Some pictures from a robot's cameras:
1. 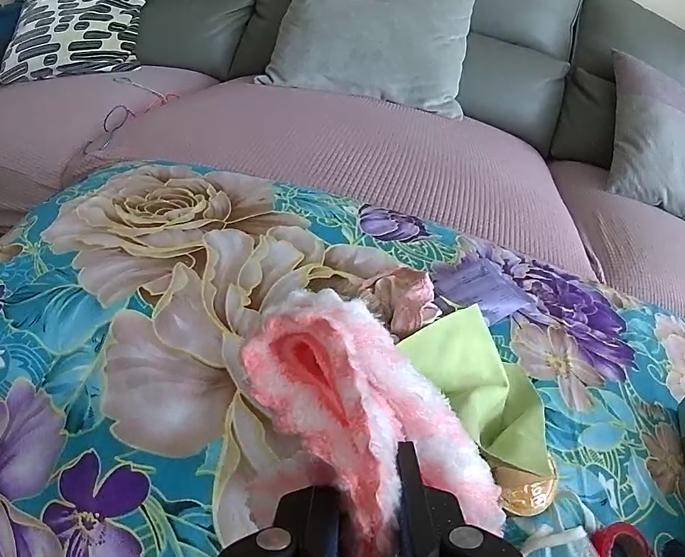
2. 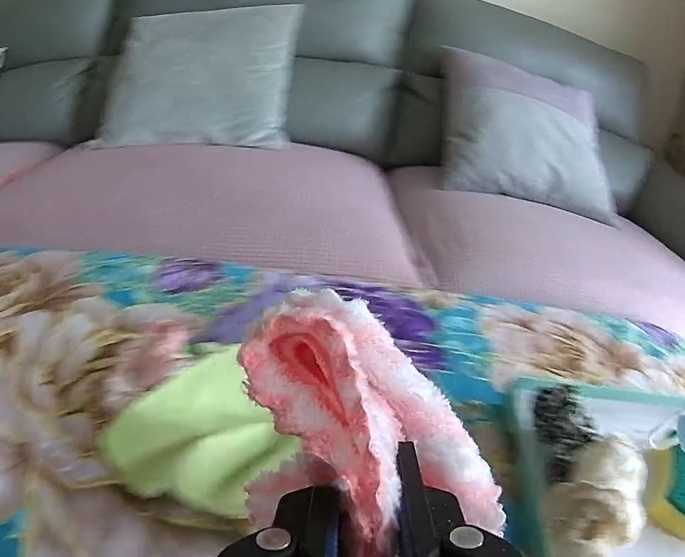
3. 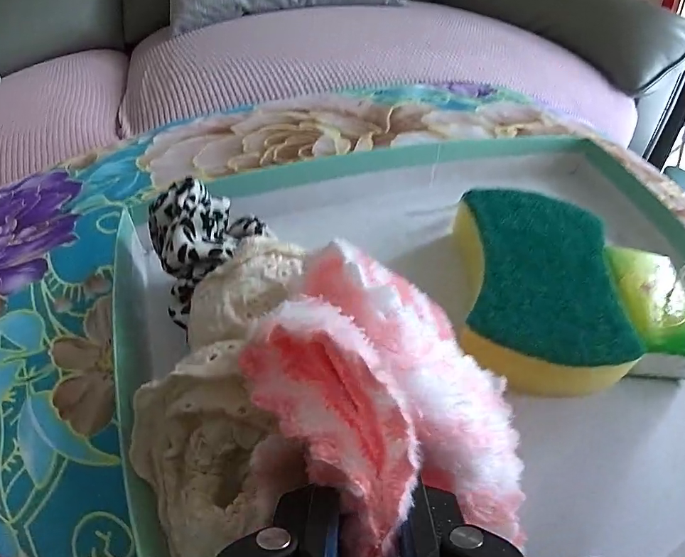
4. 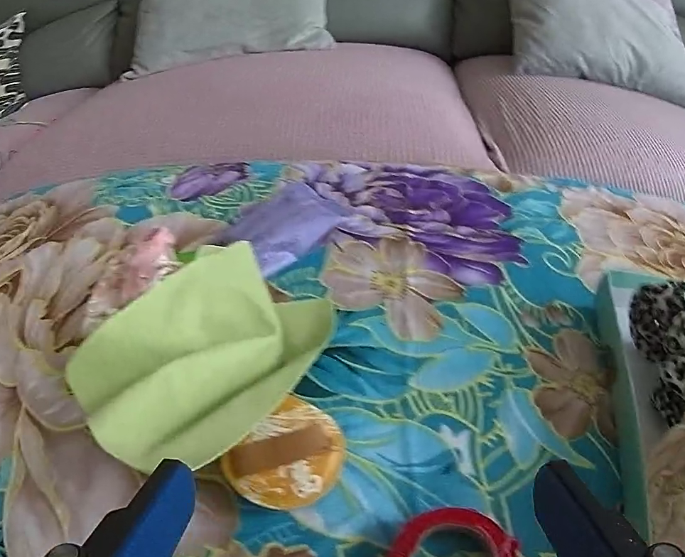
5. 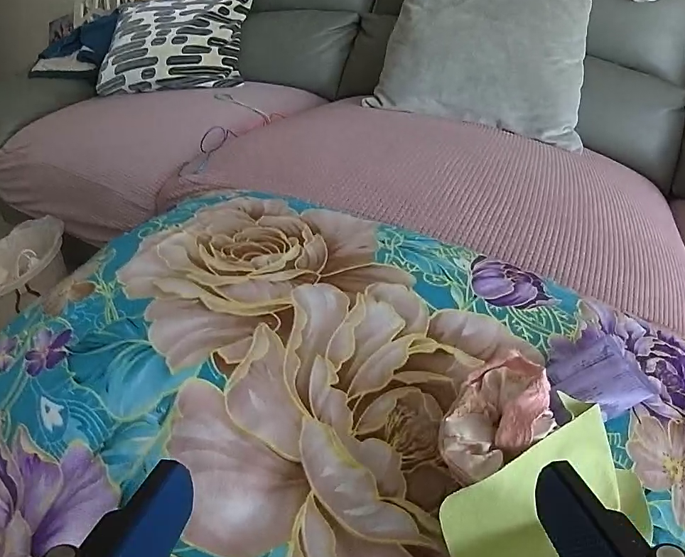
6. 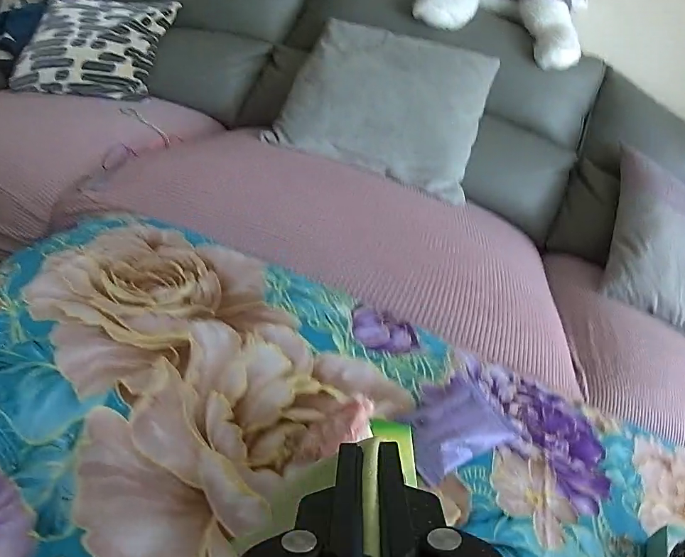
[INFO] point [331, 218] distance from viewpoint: 58.7 centimeters.
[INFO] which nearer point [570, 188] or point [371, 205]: Point [371, 205].
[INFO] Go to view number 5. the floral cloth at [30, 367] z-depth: 25.8 centimeters.
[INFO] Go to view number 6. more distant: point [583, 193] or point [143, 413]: Point [583, 193].
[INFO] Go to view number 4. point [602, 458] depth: 17.2 centimeters.
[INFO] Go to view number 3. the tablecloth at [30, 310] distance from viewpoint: 18.4 centimeters.
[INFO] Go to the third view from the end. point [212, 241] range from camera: 29.9 centimeters.
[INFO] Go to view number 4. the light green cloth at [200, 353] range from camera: 17.8 centimeters.
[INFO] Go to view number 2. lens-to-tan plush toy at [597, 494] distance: 20.7 centimeters.
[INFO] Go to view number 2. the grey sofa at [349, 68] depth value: 95.7 centimeters.
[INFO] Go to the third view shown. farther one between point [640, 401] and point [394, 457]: Point [640, 401].
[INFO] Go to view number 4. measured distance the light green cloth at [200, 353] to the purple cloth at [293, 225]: 12.6 centimeters.
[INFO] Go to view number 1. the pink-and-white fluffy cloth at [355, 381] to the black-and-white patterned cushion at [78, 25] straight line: 116.9 centimeters.
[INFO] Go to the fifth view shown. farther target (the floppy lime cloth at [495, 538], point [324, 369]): Point [324, 369].
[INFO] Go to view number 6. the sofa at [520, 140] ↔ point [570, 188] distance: 16.5 centimeters.
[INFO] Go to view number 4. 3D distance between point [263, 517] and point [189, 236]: 21.3 centimeters.
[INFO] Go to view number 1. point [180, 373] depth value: 25.0 centimeters.
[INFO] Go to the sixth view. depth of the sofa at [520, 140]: 90.9 centimeters.
